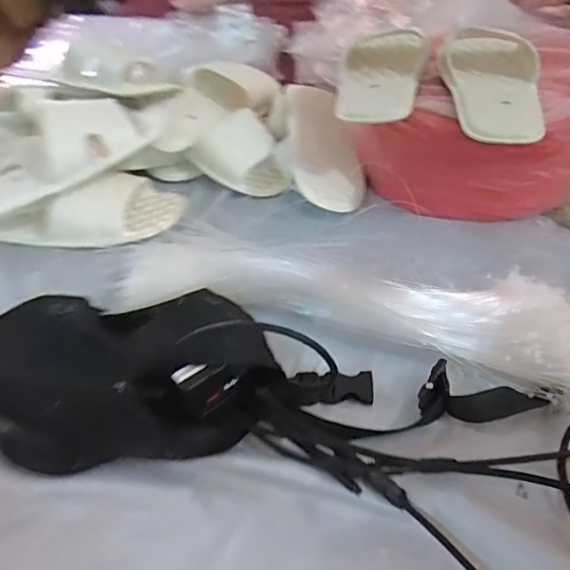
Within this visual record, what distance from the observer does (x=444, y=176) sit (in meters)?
0.566

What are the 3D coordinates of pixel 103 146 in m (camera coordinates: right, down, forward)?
(-0.195, -0.149, 0.565)

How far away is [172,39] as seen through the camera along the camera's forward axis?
3.270 feet

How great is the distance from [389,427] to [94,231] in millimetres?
383

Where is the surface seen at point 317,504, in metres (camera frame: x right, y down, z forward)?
(0.023, 0.152, 0.357)

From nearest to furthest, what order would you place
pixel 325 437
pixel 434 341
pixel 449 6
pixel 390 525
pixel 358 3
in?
pixel 390 525 → pixel 325 437 → pixel 434 341 → pixel 449 6 → pixel 358 3

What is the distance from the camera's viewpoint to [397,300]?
1.449 feet

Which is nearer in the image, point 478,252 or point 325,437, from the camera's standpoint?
point 325,437

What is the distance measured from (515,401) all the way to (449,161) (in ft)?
0.895

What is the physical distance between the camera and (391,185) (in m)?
0.628

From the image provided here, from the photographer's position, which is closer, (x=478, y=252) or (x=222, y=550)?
(x=222, y=550)

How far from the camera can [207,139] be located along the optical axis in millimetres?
665

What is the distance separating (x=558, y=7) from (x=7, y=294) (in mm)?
1083

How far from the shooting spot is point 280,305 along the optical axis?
472mm

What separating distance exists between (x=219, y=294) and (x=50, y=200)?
25.1 cm

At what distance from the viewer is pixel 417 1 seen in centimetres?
100.6

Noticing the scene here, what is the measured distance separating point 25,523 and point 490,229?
1.704 feet

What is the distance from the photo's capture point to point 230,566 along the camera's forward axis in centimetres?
34.7

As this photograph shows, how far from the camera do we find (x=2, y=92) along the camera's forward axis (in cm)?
70.7

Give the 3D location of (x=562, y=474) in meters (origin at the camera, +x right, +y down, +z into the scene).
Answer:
(0.193, 0.132, 0.353)

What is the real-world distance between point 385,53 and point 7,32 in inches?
83.83

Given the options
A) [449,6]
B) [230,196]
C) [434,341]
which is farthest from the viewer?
[449,6]
